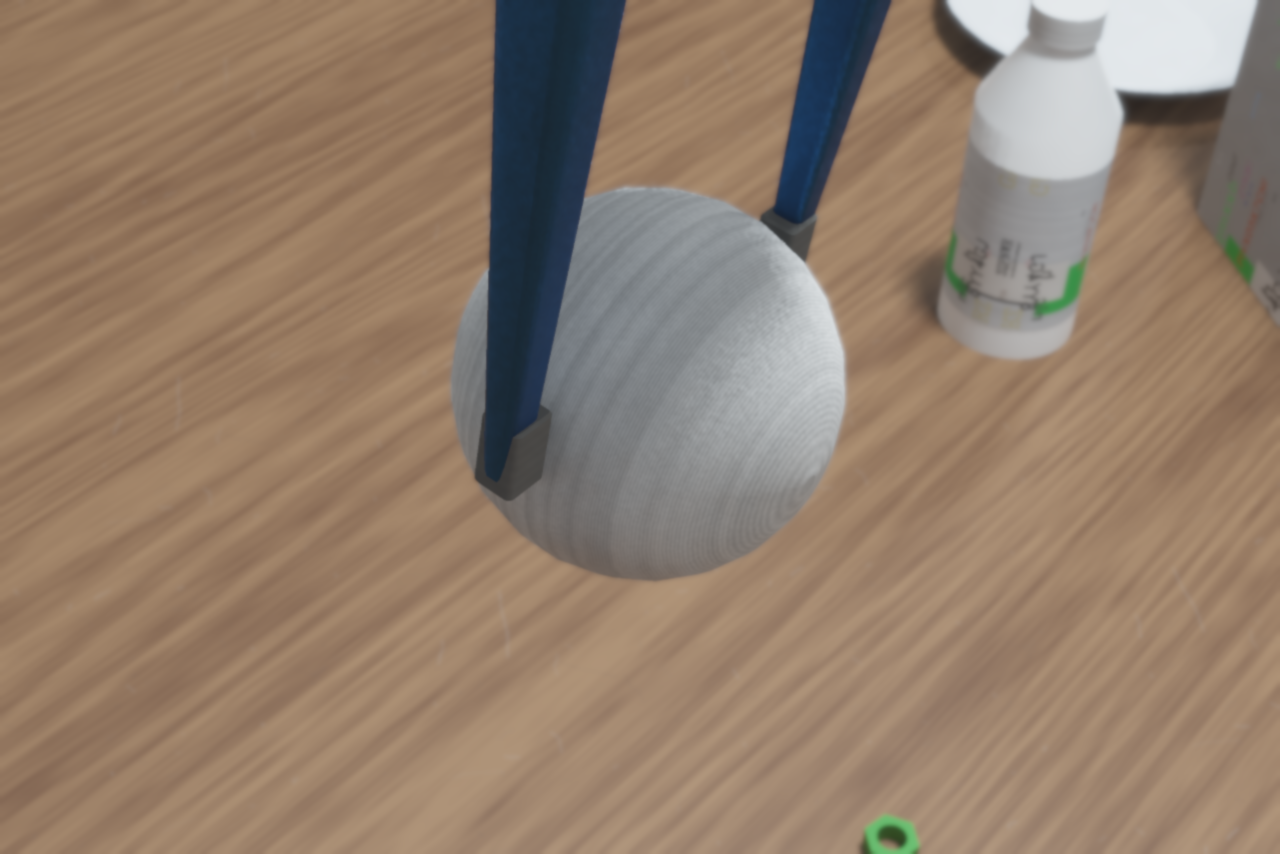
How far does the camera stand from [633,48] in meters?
1.013

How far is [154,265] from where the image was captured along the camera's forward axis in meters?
0.856

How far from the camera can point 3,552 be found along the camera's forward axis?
2.364 feet

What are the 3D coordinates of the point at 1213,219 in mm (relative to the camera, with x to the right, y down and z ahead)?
(267, -97, 902)

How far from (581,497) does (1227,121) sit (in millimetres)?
655

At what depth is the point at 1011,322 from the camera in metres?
0.818

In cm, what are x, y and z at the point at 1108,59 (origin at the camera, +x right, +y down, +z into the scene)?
(24.6, -19.3, 101.5)

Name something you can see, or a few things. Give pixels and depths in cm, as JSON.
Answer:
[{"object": "ball", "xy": [670, 390], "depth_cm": 29.6}]

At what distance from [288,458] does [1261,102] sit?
447 millimetres

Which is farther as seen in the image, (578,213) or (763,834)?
(763,834)

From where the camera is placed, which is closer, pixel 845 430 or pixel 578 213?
pixel 578 213

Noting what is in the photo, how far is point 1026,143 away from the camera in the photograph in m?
0.762

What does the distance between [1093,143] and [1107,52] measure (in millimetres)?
280

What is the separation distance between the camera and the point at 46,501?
74.2 centimetres

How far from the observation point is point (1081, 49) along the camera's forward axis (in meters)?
0.748

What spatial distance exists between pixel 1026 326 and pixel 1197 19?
32.5 cm

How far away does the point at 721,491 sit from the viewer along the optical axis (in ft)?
0.995

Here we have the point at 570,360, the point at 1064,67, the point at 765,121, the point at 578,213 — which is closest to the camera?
the point at 578,213
